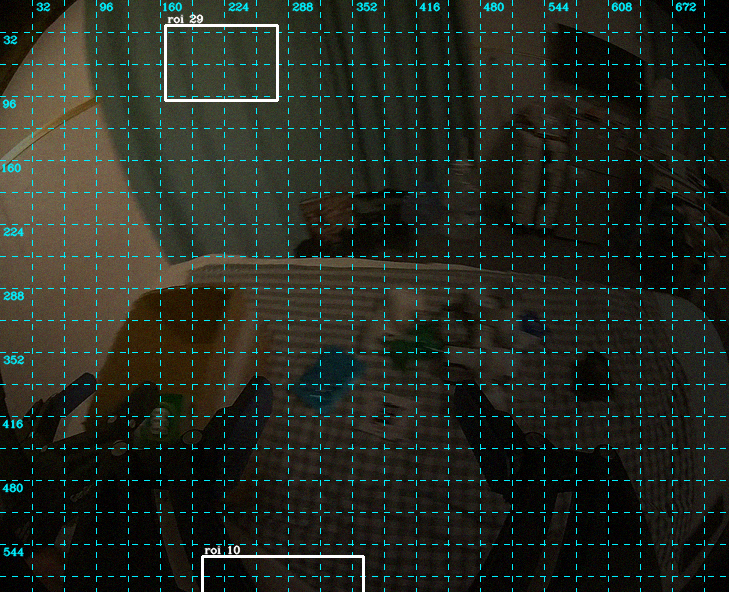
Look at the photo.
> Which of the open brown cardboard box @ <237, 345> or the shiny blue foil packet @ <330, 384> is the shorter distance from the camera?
The open brown cardboard box
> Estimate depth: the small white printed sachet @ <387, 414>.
Approx. 34 centimeters
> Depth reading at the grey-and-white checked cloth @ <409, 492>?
Approx. 27 centimeters
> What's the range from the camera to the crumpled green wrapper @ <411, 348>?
Approx. 38 centimeters
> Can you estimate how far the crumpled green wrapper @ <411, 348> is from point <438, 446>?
Approx. 14 centimeters
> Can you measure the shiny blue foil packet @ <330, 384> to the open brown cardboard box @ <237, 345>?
Approx. 13 centimeters
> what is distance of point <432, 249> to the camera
Approx. 148 centimeters
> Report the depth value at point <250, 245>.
Approx. 103 centimeters
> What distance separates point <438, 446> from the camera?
Approx. 30 centimeters
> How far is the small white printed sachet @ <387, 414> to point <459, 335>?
Approx. 16 centimeters
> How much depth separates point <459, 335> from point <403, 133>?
Approx. 123 centimeters
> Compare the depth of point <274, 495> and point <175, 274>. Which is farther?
Point <175, 274>
